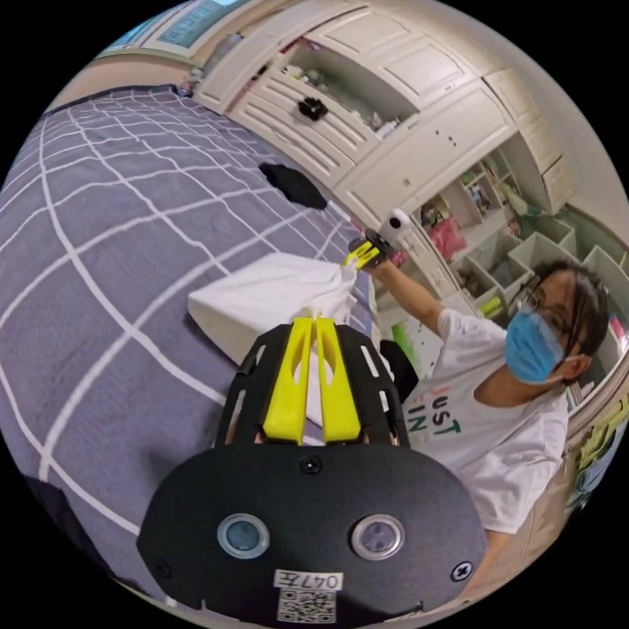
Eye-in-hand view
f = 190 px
Query: Which of pixel (287, 189) or pixel (206, 251) is the shorter distance from the camera?
A: pixel (206, 251)
B: pixel (287, 189)
Result: A: pixel (206, 251)
